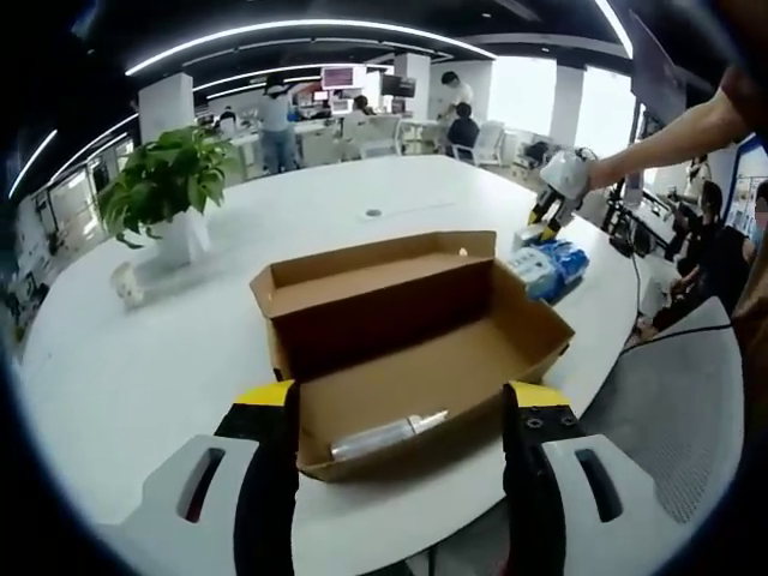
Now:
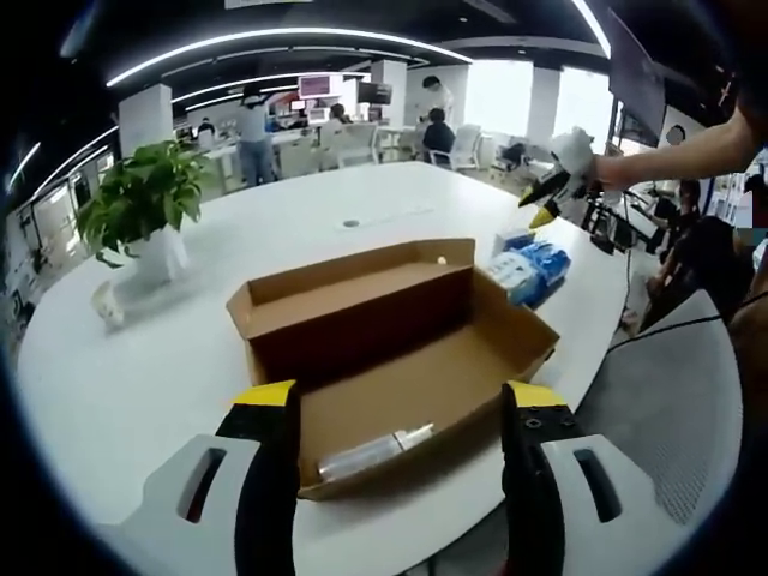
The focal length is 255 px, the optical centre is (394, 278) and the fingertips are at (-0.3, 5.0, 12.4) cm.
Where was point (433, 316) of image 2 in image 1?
[453, 305]
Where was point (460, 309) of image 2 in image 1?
[479, 300]
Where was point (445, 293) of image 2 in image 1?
[466, 283]
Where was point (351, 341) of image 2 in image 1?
[371, 325]
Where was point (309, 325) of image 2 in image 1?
[330, 308]
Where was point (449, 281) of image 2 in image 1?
[469, 272]
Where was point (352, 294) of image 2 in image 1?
[374, 280]
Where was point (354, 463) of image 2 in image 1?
[366, 446]
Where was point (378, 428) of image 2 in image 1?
[393, 412]
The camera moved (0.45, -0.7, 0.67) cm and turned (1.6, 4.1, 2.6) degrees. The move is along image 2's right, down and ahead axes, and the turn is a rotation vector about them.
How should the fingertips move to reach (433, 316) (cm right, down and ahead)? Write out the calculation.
Same point in image 1: (453, 305)
Lens distortion: small
Corrected for the turn = (453, 305) rotated by (-1.6, -4.1, -2.6) degrees = (436, 310)
Shift in y = 310 − 316 = -6 px, too small to triangulate
Depth ≈ 33.4 cm
Right of the camera ≈ 5.2 cm
Down from the camera ≈ 5.1 cm
Offset = (right, down, depth) − fingertips = (5.2, 5.1, 33.4) − (-0.3, 5.0, 12.4) = (5.5, 0.1, 21.0) cm
Would the fingertips close on that exact spot? no
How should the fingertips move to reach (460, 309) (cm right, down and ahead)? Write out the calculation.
Same point in image 1: (479, 300)
Lens distortion: small
Corrected for the turn = (479, 300) rotated by (-1.6, -4.1, -2.6) degrees = (460, 303)
Shift in y = 303 − 309 = -6 px, too small to triangulate
Depth ≈ 35.5 cm
Right of the camera ≈ 9.4 cm
Down from the camera ≈ 4.4 cm
Offset = (right, down, depth) − fingertips = (9.4, 4.4, 35.5) − (-0.3, 5.0, 12.4) = (9.7, -0.6, 23.1) cm
Would the fingertips close on that exact spot? no
